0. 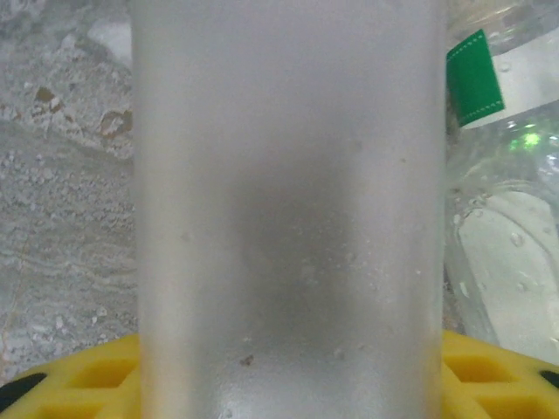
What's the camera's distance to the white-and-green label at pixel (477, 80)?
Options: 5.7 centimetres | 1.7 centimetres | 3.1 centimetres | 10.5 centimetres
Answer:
10.5 centimetres
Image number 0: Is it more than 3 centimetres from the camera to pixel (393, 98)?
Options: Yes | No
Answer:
Yes
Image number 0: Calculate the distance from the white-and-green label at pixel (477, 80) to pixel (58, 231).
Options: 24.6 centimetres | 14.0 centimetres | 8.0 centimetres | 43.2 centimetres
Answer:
14.0 centimetres
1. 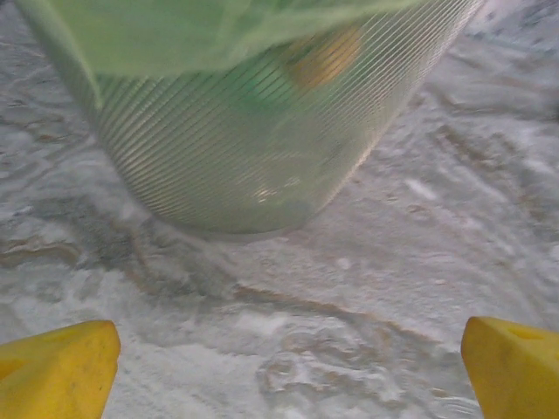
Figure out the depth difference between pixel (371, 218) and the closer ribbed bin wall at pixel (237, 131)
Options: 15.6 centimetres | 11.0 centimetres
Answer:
15.6 centimetres
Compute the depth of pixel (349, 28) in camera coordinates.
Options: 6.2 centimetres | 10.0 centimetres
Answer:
10.0 centimetres
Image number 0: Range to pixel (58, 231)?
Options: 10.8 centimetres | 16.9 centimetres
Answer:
10.8 centimetres
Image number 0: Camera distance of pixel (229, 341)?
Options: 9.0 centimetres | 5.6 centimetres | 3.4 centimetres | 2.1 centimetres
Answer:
5.6 centimetres
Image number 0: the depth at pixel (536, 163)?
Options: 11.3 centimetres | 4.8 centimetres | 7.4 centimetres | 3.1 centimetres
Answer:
11.3 centimetres
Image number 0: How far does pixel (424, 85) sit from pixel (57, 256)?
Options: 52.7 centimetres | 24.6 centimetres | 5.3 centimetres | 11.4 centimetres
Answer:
11.4 centimetres
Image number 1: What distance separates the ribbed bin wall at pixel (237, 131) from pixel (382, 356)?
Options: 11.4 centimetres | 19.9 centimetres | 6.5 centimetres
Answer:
19.9 centimetres
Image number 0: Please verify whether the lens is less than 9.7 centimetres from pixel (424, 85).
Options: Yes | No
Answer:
Yes
